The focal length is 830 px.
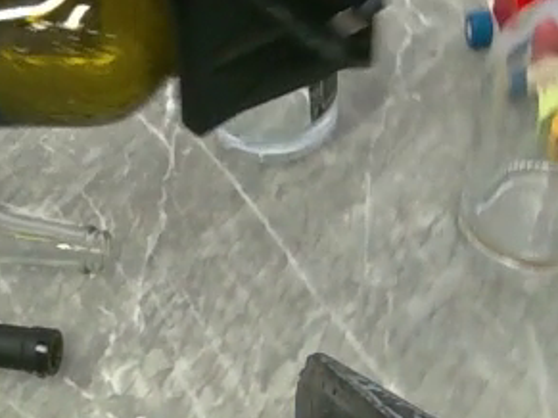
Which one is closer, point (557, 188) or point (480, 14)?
point (557, 188)

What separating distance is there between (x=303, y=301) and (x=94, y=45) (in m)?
0.288

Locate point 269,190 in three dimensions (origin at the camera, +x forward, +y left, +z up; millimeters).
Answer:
(616, 10, 13)

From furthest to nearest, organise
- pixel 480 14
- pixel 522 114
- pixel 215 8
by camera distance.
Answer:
pixel 480 14 → pixel 522 114 → pixel 215 8

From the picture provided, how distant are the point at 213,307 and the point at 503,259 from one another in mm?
181

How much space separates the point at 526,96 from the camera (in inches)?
18.20

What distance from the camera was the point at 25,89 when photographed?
30.7cm

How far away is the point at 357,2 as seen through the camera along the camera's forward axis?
284 millimetres

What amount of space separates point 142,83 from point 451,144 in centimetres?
36.2

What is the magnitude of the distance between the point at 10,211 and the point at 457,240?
0.320 m

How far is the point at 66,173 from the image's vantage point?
64.1 centimetres

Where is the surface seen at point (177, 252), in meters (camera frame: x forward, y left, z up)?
(0.583, 0.072, -0.030)

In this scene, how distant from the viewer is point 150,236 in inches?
23.33

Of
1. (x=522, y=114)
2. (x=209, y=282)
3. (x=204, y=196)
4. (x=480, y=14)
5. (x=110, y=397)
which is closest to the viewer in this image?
(x=522, y=114)

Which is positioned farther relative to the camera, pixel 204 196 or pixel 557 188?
pixel 204 196

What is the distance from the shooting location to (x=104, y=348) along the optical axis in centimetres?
53.2

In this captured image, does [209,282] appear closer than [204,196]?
Yes

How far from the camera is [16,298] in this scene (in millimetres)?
562

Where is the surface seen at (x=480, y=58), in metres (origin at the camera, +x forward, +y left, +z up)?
(0.691, -0.147, 0.114)

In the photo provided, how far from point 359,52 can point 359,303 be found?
0.892 ft

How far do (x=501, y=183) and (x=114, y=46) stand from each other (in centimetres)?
27.7

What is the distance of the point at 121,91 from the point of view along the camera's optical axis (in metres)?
0.312

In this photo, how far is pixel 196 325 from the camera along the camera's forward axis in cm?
54.2
